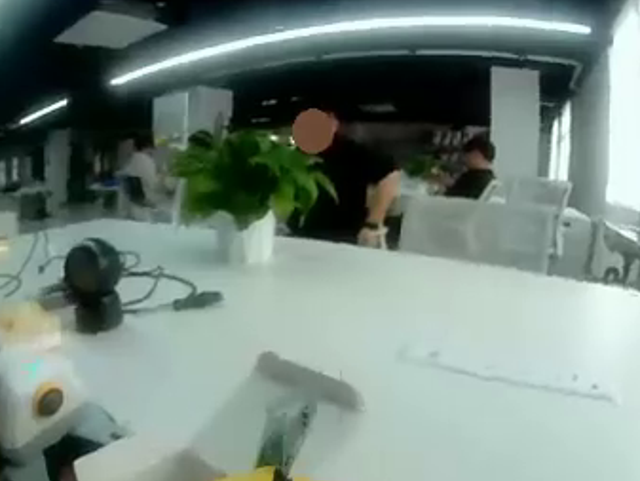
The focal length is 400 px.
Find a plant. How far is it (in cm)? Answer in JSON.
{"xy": [244, 173], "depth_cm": 82.7}
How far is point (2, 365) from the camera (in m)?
0.203
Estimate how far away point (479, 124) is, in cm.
416.8
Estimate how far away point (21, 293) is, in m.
0.726
